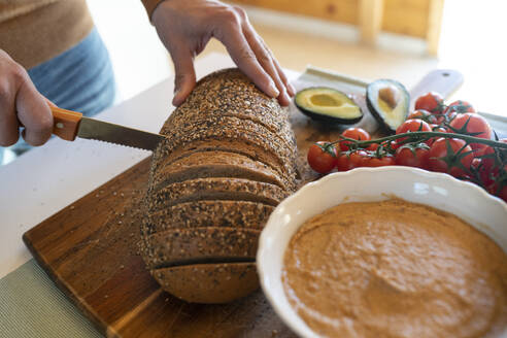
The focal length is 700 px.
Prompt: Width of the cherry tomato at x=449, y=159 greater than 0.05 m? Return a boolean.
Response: false

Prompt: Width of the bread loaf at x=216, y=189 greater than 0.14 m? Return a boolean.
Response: false

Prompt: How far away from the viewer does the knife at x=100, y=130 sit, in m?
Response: 0.662 m

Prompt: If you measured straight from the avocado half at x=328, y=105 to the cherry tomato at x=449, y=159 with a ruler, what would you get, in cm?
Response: 22.9 cm

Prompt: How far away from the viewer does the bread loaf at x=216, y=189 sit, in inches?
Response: 23.6 in

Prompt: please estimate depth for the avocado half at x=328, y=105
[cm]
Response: 80.1 cm

